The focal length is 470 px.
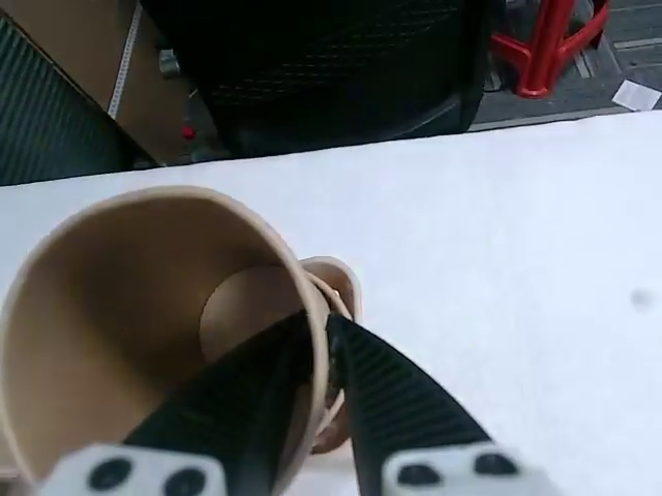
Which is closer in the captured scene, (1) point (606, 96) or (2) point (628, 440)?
(2) point (628, 440)

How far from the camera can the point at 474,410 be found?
301 mm

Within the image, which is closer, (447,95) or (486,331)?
(486,331)

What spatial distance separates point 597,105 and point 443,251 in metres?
1.135

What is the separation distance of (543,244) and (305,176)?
197mm

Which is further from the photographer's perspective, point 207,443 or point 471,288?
point 471,288

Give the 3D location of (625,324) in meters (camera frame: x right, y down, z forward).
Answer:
(0.189, 0.051, 0.312)

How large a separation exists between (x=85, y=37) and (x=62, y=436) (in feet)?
3.913

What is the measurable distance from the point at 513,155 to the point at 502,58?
3.343ft

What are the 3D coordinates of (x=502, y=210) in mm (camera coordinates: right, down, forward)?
(125, -30, 362)

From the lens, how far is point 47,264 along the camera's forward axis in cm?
12.5

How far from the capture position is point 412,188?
381 millimetres

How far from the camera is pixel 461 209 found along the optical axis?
14.43 inches

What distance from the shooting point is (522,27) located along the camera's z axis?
122.7cm

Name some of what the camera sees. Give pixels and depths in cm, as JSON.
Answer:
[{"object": "black chair", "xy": [311, 61], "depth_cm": 59.7}]

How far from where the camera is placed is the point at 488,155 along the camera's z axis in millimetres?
385

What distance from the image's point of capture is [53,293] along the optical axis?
130 mm

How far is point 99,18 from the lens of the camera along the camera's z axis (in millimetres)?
1123
